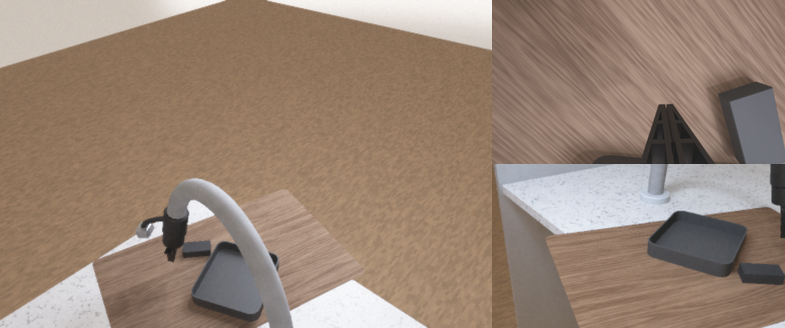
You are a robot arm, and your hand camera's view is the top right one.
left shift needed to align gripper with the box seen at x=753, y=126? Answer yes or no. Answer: No.
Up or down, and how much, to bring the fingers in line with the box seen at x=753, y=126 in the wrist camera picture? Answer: In the end effector's frame, the box seen at x=753, y=126's up/down displacement from the approach line is 3.5 cm down.
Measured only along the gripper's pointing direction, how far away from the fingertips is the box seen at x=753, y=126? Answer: In the gripper's forward direction, the gap from the tips to the box seen at x=753, y=126 measures 2.7 cm.
